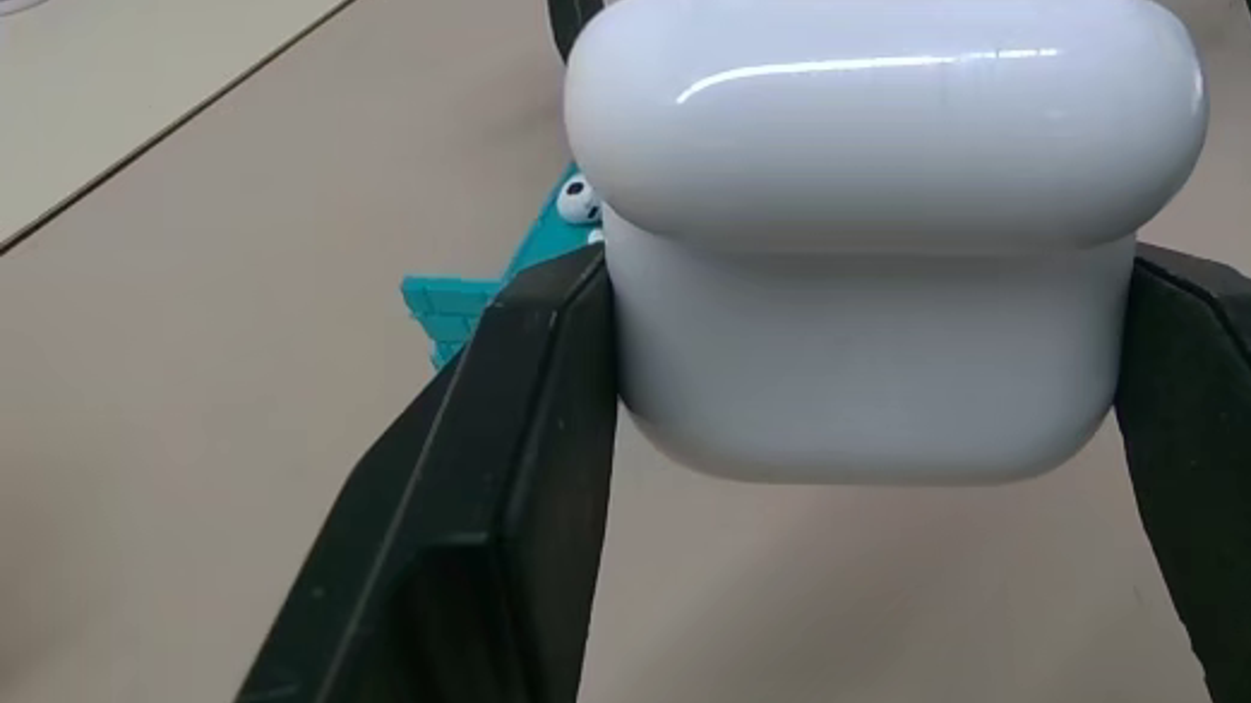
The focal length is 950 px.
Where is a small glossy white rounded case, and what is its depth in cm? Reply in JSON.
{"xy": [877, 197], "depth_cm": 7.2}
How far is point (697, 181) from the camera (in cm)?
7.2
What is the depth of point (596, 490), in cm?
8.5
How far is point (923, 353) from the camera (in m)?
0.086
